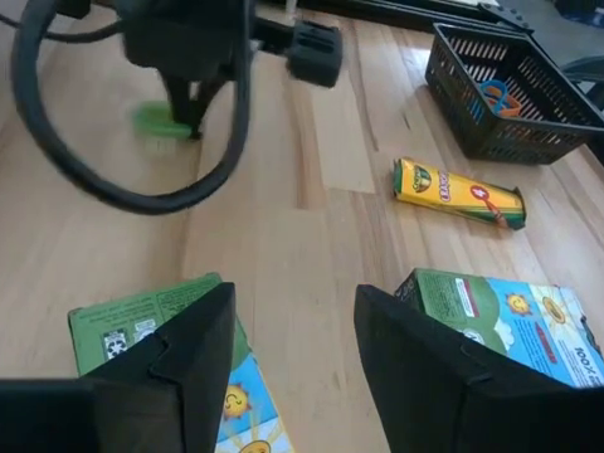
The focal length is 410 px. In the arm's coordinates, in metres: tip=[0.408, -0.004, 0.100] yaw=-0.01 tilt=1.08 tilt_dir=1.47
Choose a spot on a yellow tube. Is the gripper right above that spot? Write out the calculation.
Yellow tube: at (457, 190)
Where the gripper would land: (253, 402)
Error right in the picture ≈ 0.153 m
Error up in the picture ≈ 0.166 m
Picture right, in the arm's axes = (cos(yaw), sin(yaw)) = (cos(-0.01), sin(-0.01)) = (1.000, -0.010)
Picture up, in the arm's axes = (-sin(yaw), cos(yaw)) = (0.010, 1.000)
Move = error right × picture right + error up × picture up = 0.153 × (1.000, -0.010) + 0.166 × (0.010, 1.000) = (0.155, 0.164) m
Goal = tip + move = (0.408, -0.004) + (0.155, 0.164) = (0.563, 0.160) m
Length of the move = √(0.155² + 0.164²) = 0.226 m
Lined up (within 0.02 m)? 0.226 ≥ 0.02, so no
